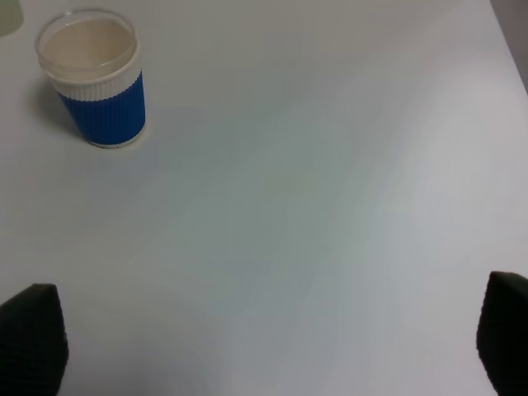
gripper tip distance to the ridged blue-banded cup at (87, 45) (metres): 0.341
